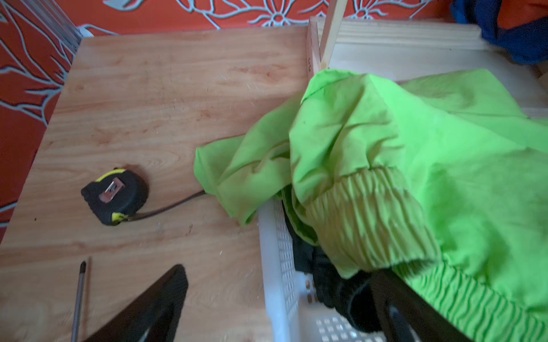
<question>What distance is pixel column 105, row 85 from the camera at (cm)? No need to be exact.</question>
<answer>40 cm</answer>
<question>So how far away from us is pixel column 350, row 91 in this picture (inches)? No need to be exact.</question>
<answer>6 in</answer>
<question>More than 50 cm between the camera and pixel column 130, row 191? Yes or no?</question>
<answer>no</answer>
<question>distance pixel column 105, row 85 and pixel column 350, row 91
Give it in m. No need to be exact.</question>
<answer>0.49 m</answer>
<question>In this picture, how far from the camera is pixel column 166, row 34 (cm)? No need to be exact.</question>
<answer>46 cm</answer>
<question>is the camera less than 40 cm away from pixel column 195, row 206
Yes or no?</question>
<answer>yes</answer>
